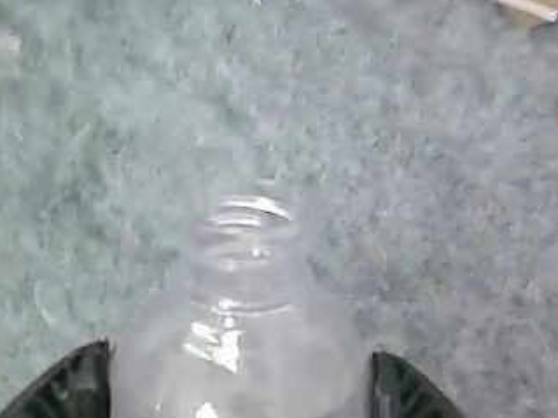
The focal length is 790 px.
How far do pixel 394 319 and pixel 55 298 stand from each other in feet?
0.316

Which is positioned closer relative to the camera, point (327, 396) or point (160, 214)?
point (327, 396)

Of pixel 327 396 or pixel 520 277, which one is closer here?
pixel 327 396

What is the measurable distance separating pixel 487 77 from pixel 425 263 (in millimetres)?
57

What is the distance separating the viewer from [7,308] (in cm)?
21.3

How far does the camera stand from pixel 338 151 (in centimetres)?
22.8

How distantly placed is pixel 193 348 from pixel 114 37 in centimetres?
11.5

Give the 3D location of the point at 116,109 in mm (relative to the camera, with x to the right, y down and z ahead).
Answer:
(-45, -27, 218)

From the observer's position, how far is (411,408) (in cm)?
11.9

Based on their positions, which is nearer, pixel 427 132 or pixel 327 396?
pixel 327 396

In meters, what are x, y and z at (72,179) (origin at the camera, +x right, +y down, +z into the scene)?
(-0.057, -0.008, 0.216)

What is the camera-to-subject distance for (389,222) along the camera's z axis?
229mm

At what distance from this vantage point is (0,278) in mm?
213

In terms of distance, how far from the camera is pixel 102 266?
8.51 inches

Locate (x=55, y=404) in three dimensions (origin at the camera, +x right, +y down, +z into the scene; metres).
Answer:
(-0.033, 0.029, 0.115)

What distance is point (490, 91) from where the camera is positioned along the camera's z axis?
23.5cm

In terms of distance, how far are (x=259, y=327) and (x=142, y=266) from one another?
3.50 inches

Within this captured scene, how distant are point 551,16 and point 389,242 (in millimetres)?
75

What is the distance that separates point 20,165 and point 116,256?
1.40 inches

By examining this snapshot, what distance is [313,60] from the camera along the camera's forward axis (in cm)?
22.8

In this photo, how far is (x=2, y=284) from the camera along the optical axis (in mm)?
213
